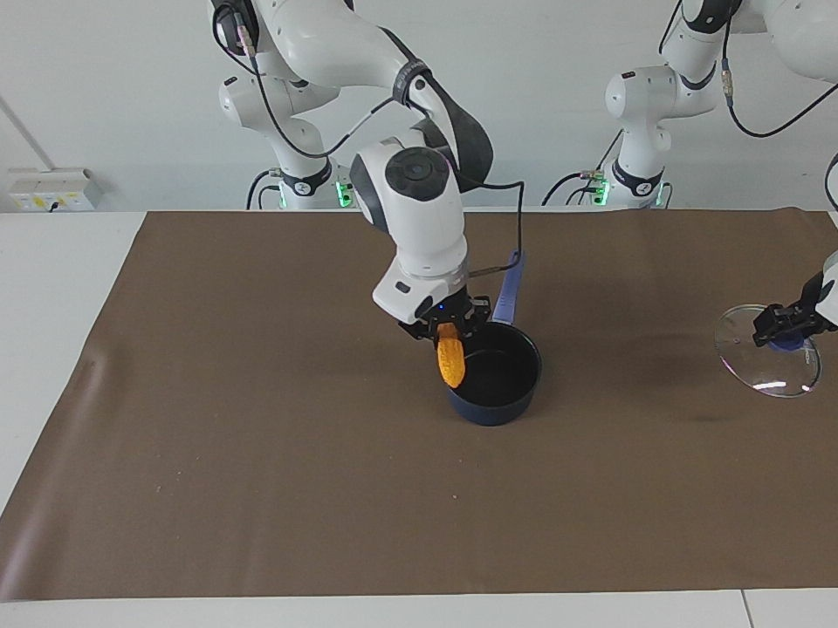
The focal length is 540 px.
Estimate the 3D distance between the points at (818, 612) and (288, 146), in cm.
128.2
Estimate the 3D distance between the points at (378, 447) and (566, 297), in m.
0.479
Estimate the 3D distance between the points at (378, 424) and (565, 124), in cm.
129.8
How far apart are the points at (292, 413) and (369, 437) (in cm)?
14.5
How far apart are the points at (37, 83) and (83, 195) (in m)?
0.391
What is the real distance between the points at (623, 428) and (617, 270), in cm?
36.4
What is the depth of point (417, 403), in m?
0.956
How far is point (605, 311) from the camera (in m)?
1.085
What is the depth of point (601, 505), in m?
0.858
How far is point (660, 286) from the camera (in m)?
1.117
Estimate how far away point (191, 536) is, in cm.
81.8
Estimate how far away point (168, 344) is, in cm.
101.6
